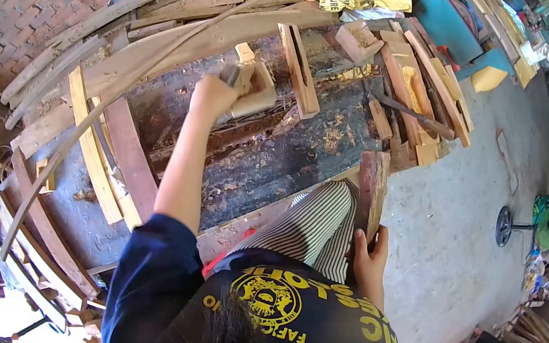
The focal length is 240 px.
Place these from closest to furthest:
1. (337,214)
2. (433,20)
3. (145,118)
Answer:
(145,118), (337,214), (433,20)

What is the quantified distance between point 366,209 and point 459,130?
455mm

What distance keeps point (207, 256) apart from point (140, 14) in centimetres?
134.1

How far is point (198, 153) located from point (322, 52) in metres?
0.420

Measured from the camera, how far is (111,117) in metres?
0.446

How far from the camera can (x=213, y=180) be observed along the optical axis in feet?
1.634

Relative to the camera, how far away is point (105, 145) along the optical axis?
1.509ft

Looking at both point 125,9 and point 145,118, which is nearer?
point 145,118

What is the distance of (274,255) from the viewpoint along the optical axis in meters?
0.488

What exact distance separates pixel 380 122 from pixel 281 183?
28.2cm

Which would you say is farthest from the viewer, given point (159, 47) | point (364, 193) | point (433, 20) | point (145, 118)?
point (433, 20)

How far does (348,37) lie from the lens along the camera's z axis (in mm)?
513

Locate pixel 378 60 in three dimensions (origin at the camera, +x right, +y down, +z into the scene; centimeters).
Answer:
(31.0, -32.6, 58.9)

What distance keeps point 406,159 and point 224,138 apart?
0.657 m

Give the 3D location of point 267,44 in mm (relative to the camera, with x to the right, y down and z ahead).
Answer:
(-20, -325, 539)

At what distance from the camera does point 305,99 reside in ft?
1.597

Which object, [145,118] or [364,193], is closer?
[364,193]

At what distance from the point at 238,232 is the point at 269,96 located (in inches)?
32.94

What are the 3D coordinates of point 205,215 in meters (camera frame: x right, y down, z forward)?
(-0.150, 0.097, 0.488)

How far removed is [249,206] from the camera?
0.499 meters

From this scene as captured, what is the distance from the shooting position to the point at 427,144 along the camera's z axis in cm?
51.1

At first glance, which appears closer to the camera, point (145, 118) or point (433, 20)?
point (145, 118)

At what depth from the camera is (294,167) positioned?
518 millimetres
